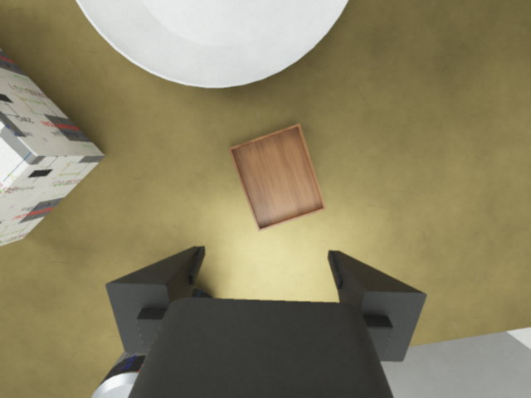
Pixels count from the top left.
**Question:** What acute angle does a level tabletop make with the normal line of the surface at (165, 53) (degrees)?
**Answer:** About 59 deg

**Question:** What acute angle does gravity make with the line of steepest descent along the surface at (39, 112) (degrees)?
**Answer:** About 0 deg

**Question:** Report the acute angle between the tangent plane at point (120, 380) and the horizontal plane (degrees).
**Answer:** About 45 deg

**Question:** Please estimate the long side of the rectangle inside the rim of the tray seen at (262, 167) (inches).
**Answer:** About 3.2 inches

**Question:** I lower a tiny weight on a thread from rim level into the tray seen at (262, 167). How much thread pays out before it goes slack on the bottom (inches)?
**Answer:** About 0.3 inches

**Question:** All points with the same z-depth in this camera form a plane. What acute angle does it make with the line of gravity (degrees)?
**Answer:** About 81 deg

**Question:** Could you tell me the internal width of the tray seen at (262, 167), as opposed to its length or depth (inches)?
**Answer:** About 2.6 inches

